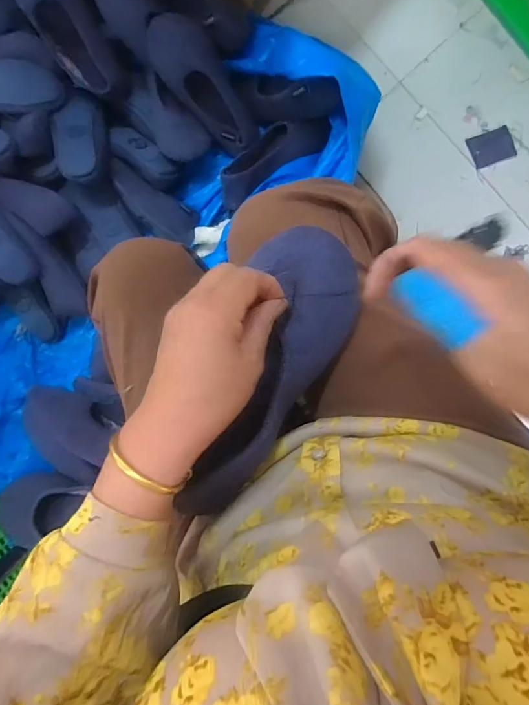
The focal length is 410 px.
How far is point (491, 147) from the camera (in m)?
0.782
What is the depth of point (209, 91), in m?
0.705
